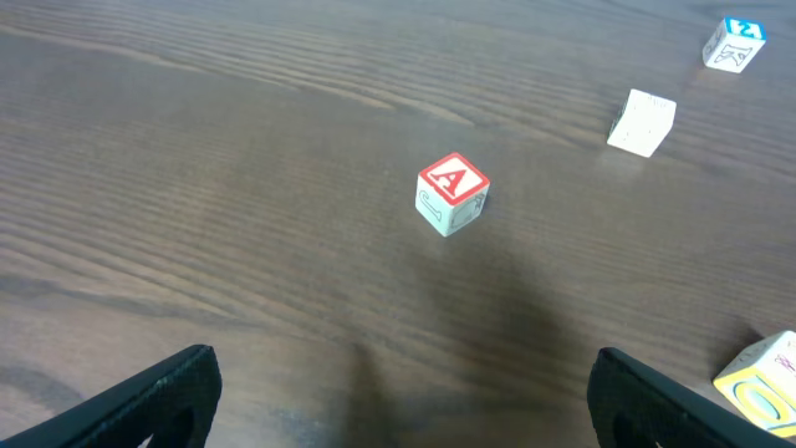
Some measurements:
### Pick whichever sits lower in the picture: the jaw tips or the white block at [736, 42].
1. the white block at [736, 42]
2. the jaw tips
2. the jaw tips

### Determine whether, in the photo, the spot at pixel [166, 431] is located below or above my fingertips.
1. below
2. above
1. below

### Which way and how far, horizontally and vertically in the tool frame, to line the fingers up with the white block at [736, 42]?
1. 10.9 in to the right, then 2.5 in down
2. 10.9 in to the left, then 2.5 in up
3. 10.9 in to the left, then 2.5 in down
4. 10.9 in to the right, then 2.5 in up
4. 10.9 in to the right, then 2.5 in up

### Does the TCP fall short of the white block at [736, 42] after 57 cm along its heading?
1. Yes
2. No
2. No

